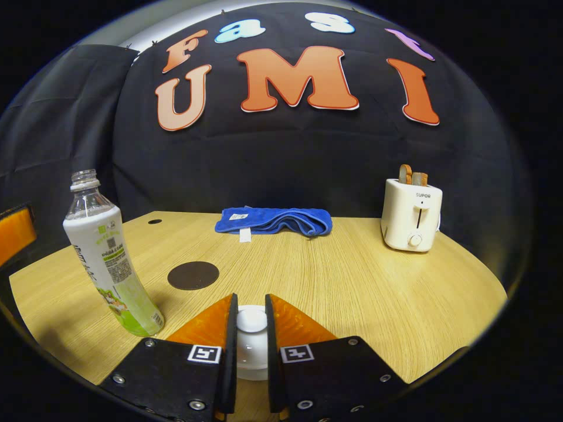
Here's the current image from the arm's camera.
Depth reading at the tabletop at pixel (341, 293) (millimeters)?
251 mm
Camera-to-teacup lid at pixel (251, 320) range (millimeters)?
108 mm
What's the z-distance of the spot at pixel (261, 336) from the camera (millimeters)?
95 mm
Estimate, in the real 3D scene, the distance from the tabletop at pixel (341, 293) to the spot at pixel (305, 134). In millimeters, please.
480 mm
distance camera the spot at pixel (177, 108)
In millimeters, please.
541 mm
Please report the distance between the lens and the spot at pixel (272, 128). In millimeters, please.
529 mm
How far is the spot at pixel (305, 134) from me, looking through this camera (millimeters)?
518 mm
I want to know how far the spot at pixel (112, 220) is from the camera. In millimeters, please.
107 mm
